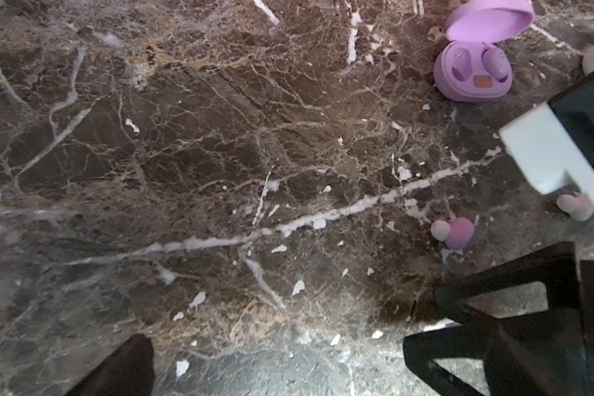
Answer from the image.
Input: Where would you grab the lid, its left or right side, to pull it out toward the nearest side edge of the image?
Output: Right
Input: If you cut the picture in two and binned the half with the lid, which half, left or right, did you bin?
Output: Right
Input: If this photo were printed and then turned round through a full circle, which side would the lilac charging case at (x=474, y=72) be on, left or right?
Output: Right
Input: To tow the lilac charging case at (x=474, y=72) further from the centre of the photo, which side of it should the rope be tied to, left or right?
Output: Right
